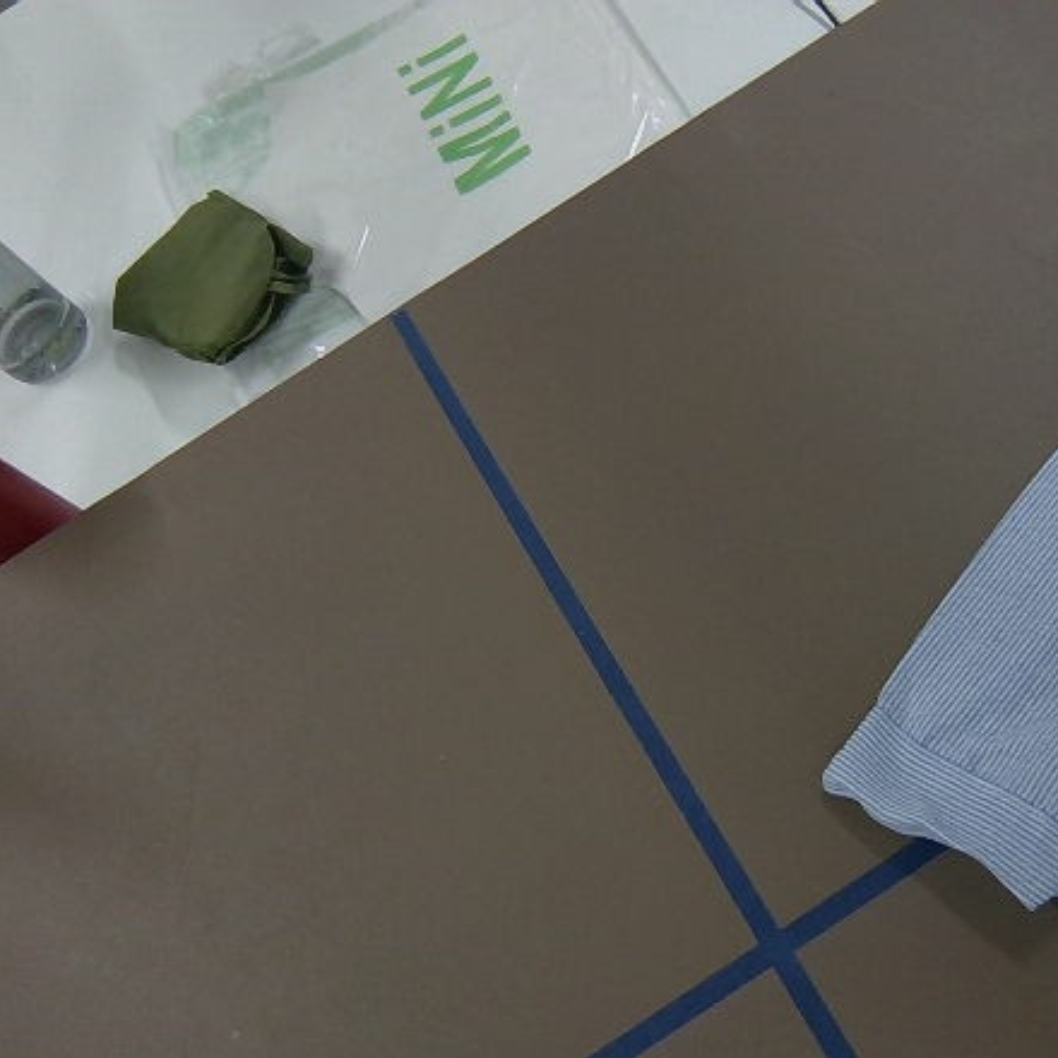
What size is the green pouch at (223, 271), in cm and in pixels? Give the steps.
True span ≈ 10.9 cm
Opposite edges: (156, 340), (271, 224)
Span in the image = √((271 − 156)² + (340 − 224)²) = 163 px
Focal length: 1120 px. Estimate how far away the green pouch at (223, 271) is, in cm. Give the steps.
Distance from the camera = focal length × true span ÷ span in the image = 1120 × 10.9 ÷ 163 = 74.9 cm
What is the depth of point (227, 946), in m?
0.49
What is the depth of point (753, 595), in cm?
50.2
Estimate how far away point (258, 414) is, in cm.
61.0
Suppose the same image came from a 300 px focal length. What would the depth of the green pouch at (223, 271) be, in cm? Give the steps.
Distance from the camera = focal length × true span ÷ span in the image = 300 × 10.9 ÷ 163 = 20.1 cm
